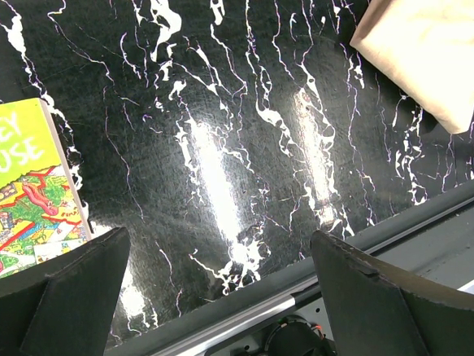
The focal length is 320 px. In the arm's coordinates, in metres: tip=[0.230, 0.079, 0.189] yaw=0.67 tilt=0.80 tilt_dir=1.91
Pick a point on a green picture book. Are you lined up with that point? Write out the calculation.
Green picture book: at (23, 219)
Spot straight below the gripper: (164, 196)
Offset right in the picture ≈ -0.118 m
Offset up in the picture ≈ -0.014 m
Picture right, in the arm's axes = (cos(yaw), sin(yaw)) = (cos(0.67), sin(0.67)) = (0.784, 0.621)
Picture up, in the arm's axes = (-sin(yaw), cos(yaw)) = (-0.621, 0.784)
Move = offset right × picture right + offset up × picture up = -0.118 × (0.784, 0.621) + (-0.014) × (-0.621, 0.784) = (-0.084, -0.084) m
Target = tip + move = (0.230, 0.079) + (-0.084, -0.084) = (0.146, -0.005) m
Length of the move = √((-0.084)² + (-0.084)²) = 0.119 m
Lined up (within 0.02 m)? 0.119 ≥ 0.02, so no
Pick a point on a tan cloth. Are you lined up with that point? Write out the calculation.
Tan cloth: at (424, 44)
Spot straight below the gripper: (164, 196)
Offset right in the picture ≈ 0.275 m
Offset up in the picture ≈ 0.166 m
Picture right, in the arm's axes = (cos(yaw), sin(yaw)) = (cos(0.67), sin(0.67)) = (0.784, 0.621)
Picture up, in the arm's axes = (-sin(yaw), cos(yaw)) = (-0.621, 0.784)
Move = offset right × picture right + offset up × picture up = 0.275 × (0.784, 0.621) + 0.166 × (-0.621, 0.784) = (0.113, 0.301) m
Target = tip + move = (0.230, 0.079) + (0.113, 0.301) = (0.343, 0.380) m
Length of the move = √(0.113² + 0.301²) = 0.322 m
Lined up (within 0.02 m)? 0.322 ≥ 0.02, so no
